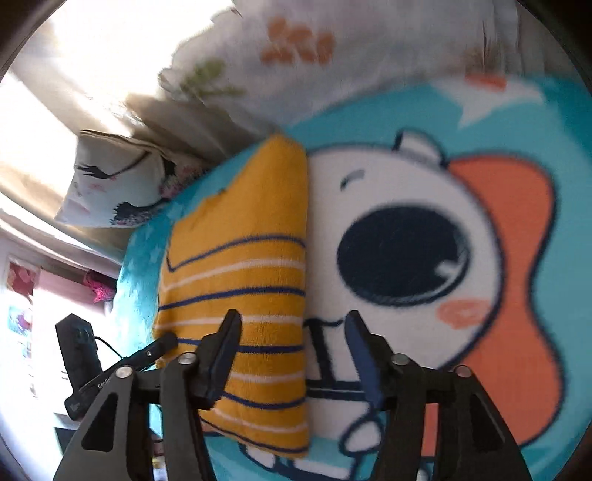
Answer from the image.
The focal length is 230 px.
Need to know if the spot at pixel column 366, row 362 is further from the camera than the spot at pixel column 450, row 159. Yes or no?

no

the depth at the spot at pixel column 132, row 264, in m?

0.505

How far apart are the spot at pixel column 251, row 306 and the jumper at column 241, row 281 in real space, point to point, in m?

0.025

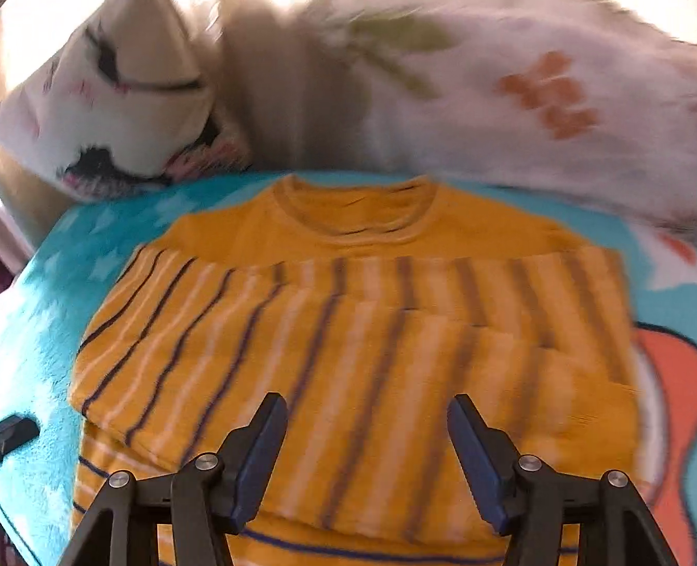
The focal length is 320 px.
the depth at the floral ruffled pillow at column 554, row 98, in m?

0.165

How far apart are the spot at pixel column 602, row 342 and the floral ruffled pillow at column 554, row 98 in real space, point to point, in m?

0.171

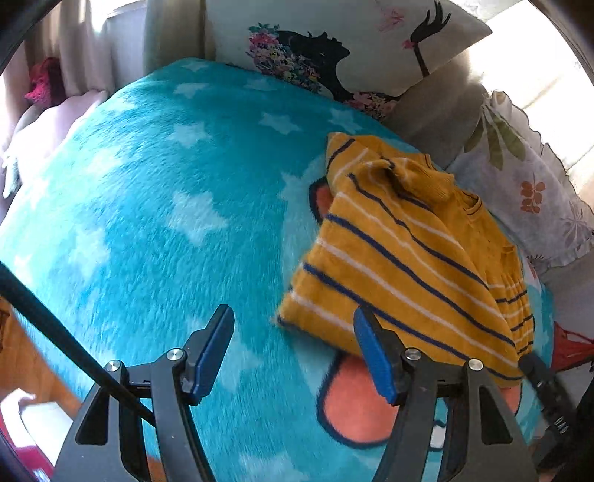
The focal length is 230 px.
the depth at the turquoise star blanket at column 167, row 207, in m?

0.181

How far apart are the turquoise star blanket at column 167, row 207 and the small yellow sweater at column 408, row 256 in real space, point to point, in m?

0.216

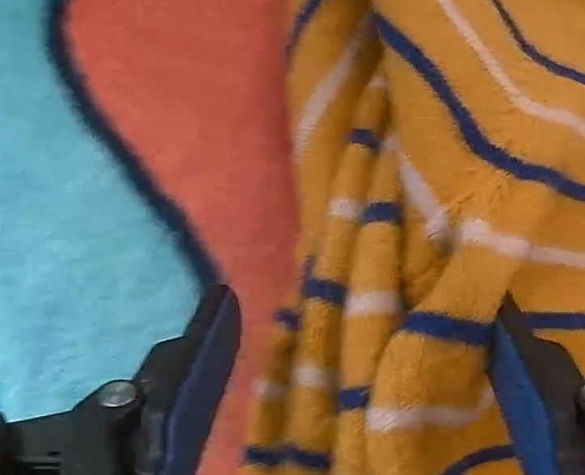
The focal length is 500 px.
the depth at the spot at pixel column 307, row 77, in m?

0.153

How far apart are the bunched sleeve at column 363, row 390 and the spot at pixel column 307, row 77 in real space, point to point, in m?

0.097

